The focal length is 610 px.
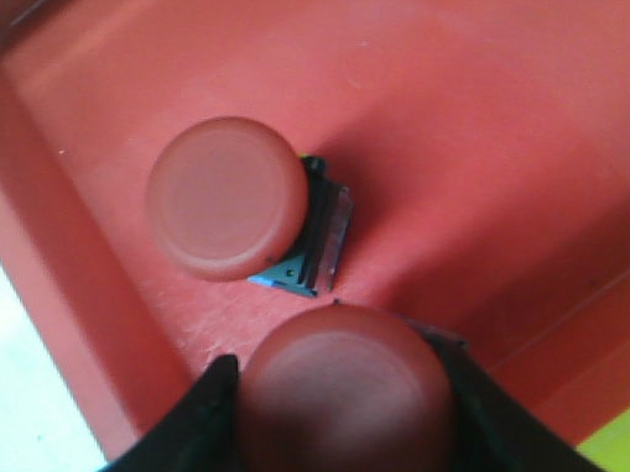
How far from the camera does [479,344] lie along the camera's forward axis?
19.3 centimetres

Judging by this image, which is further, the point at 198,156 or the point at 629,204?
the point at 629,204

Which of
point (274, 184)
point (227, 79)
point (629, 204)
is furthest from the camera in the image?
point (227, 79)

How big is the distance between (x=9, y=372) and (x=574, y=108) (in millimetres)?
222

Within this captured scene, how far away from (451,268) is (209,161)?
0.094 metres

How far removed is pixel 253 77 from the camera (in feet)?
0.749

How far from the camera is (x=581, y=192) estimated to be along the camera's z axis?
7.62 inches

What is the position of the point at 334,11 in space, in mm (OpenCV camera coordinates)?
(7, -83, 225)

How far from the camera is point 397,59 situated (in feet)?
0.711

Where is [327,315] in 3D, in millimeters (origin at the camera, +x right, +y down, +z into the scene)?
(2, 13, 100)

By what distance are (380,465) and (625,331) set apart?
0.102 meters

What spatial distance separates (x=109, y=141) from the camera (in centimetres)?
23.6

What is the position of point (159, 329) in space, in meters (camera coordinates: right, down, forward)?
(-0.055, 0.033, 0.218)

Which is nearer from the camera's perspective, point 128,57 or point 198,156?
point 198,156

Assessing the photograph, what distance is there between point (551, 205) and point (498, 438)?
0.432 feet

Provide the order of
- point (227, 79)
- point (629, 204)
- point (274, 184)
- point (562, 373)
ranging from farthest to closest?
point (227, 79)
point (629, 204)
point (562, 373)
point (274, 184)

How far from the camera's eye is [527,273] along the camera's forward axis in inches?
7.61

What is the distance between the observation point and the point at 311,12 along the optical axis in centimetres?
22.7

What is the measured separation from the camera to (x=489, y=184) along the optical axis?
201mm

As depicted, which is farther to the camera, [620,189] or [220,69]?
[220,69]

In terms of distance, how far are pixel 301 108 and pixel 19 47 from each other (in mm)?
120

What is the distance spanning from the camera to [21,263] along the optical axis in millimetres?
203

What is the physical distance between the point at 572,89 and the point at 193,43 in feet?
0.454
